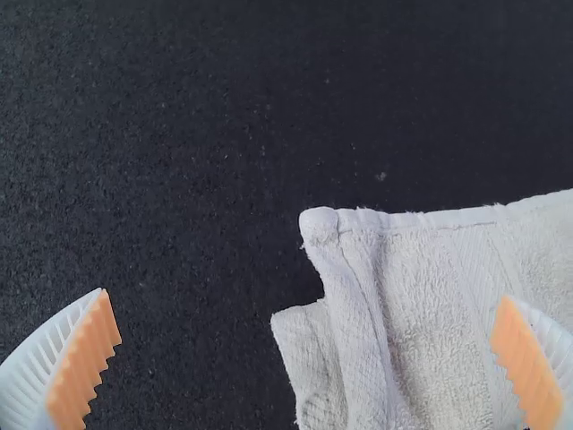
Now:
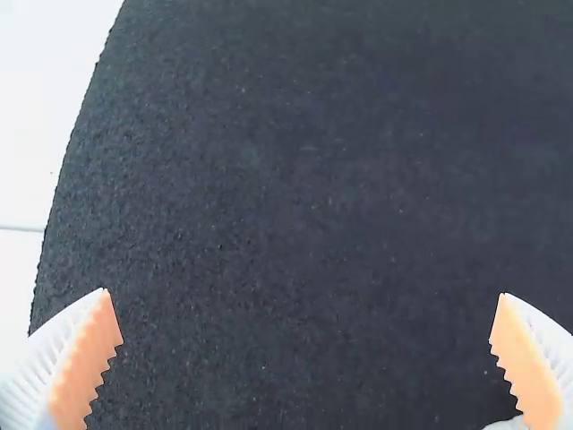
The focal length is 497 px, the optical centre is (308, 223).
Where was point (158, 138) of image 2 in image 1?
out of view
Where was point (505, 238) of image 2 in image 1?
[319, 48]
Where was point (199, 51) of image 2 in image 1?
out of view
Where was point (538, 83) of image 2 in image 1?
out of view
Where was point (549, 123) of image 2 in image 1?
out of view
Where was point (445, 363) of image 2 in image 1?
[251, 224]
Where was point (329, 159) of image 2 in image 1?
[90, 21]
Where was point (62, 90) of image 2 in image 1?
out of view
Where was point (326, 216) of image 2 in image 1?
[86, 82]
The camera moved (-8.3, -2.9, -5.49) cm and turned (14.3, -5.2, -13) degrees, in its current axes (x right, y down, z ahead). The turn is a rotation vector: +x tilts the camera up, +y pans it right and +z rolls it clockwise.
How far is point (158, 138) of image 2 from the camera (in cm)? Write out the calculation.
In image 1: out of view, so can't triangulate
Depth ≈ 28.9 cm
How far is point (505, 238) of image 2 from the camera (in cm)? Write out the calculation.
In image 1: (319, 48)
Lens distortion: too large to triangulate
Depth ≈ 27.9 cm
